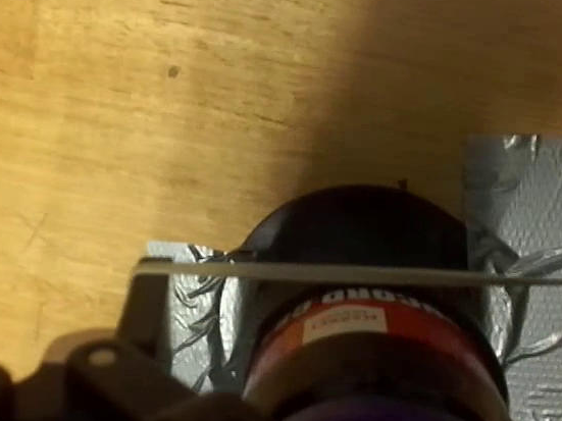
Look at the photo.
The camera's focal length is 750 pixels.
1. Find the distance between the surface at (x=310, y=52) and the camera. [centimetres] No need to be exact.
About 26cm.
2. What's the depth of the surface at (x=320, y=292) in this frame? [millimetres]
216mm.
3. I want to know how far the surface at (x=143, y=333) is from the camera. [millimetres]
126mm from the camera.
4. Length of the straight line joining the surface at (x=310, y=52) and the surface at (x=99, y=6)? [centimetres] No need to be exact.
8cm or so.
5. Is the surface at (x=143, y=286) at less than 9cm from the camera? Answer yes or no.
No
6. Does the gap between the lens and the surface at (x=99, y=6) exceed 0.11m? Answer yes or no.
Yes
